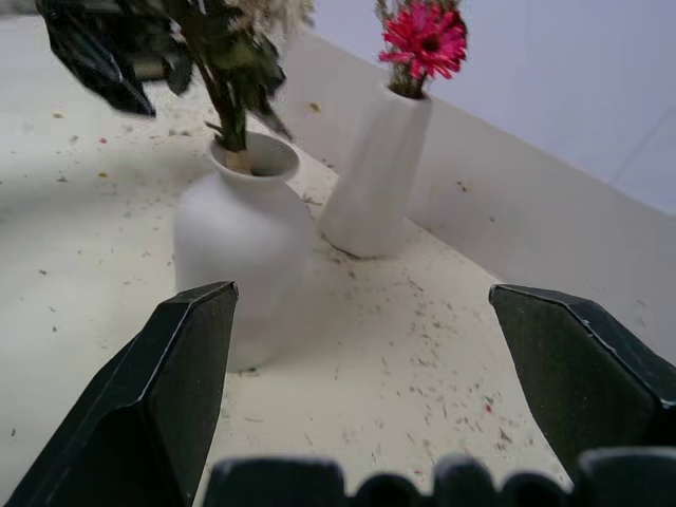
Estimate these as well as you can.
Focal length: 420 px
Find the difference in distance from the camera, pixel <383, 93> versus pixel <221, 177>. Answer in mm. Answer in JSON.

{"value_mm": 95}

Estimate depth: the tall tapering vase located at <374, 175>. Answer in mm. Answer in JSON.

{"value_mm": 338}

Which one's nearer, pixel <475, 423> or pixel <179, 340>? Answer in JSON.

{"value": "pixel <179, 340>"}

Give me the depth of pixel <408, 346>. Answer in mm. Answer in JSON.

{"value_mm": 330}

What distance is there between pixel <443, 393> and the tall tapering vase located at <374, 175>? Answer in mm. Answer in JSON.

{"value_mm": 175}

